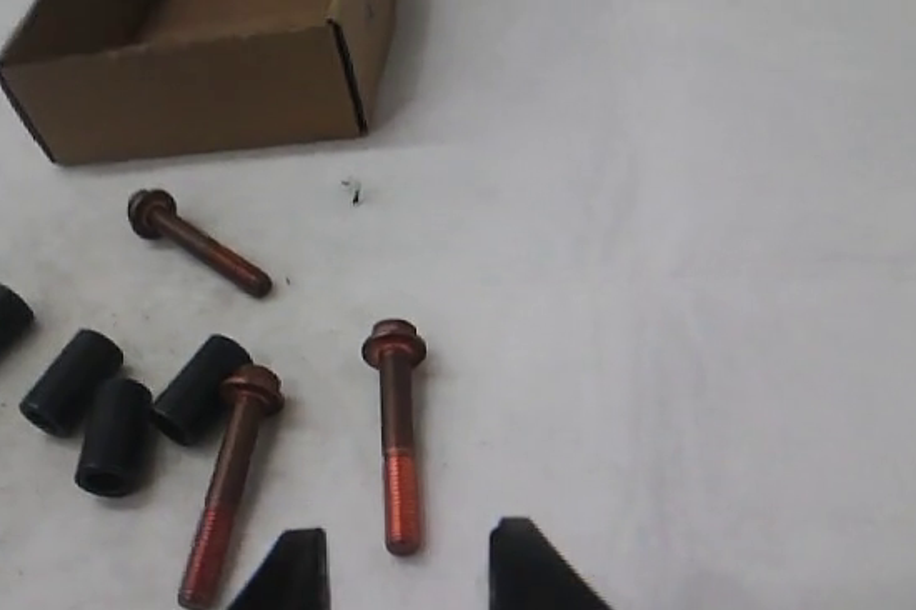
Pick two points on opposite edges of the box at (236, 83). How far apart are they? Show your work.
Real span ~ 16.2 cm
Edge pixels: (0, 83), (378, 83)
Span in pixels = 378 - 0 = 378 px
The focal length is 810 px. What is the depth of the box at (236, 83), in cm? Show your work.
Distance from the camera = focal length * real span / span in pixels = 810 * 16.2 / 378 = 34.7 cm
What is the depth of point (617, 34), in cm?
36.7
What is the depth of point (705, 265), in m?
0.273
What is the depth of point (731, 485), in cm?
22.3
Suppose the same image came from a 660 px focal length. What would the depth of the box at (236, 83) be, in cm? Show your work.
Distance from the camera = focal length * real span / span in pixels = 660 * 16.2 / 378 = 28.3 cm
